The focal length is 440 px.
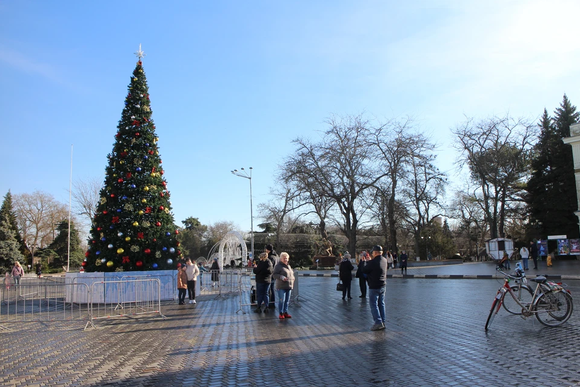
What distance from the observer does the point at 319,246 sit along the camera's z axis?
49247 mm

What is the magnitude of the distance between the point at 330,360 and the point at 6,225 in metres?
53.0

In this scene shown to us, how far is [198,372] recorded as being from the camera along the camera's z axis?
20.0ft

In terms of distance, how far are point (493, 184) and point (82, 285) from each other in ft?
135

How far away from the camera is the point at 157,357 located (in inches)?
279

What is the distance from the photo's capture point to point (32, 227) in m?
59.1

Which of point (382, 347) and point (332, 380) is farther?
point (382, 347)

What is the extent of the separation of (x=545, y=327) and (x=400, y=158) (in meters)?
31.4

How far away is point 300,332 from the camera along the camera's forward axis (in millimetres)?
8976

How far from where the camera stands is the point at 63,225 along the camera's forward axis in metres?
57.8

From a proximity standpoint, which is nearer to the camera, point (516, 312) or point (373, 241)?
point (516, 312)

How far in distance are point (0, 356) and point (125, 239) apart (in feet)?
29.5

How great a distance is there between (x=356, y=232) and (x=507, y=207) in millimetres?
21134

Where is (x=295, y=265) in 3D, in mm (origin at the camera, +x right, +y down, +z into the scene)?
(613, 8083, 49155)

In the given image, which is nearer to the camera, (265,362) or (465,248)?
(265,362)

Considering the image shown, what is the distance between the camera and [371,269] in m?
8.99

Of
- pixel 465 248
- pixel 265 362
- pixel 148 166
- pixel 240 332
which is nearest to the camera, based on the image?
pixel 265 362

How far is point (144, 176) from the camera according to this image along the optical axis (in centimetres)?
1719

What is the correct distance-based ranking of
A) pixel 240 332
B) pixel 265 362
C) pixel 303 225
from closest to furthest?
1. pixel 265 362
2. pixel 240 332
3. pixel 303 225

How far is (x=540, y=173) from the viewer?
46.1 meters

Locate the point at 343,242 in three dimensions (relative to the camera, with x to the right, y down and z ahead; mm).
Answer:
(6973, 6391, 56495)

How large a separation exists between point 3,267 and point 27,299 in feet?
114

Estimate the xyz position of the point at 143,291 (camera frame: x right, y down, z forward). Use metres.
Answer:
(-4.95, 3.32, 14.80)
